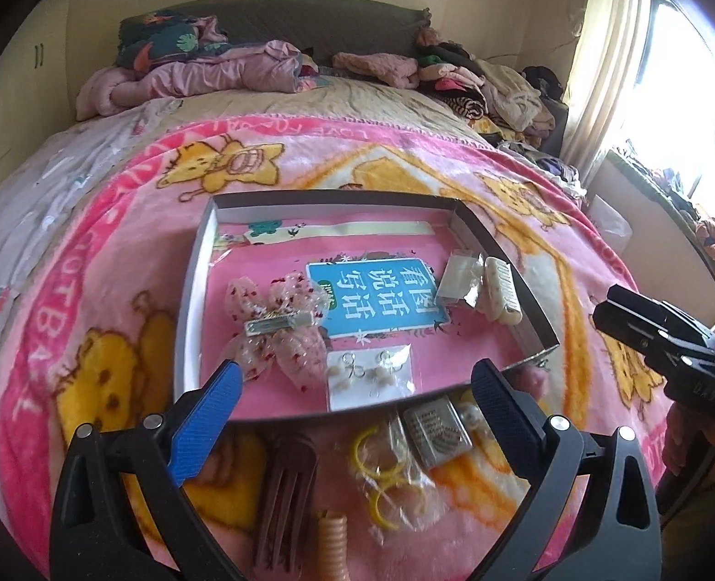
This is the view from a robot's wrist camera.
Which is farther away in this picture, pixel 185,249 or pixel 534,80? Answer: pixel 534,80
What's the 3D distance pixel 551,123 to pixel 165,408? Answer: ~80.9 inches
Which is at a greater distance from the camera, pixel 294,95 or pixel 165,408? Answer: pixel 294,95
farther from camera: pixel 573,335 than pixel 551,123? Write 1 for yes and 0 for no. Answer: 0
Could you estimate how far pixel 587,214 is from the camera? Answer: ~46.2 inches
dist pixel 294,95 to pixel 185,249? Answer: ~35.6 inches
